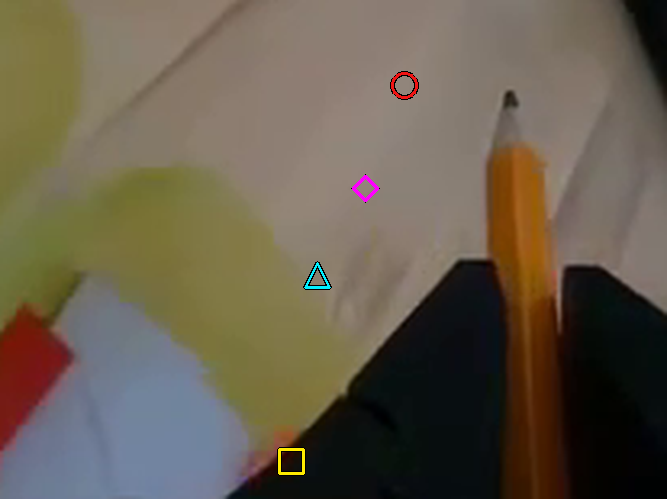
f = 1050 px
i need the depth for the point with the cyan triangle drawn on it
~27.3 centimetres
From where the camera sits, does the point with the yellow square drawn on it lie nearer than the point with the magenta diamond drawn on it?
yes
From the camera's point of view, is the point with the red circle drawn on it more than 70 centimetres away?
no
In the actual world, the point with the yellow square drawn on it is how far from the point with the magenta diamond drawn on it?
~22.9 centimetres
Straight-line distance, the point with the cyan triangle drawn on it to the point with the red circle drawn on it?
~7.5 centimetres
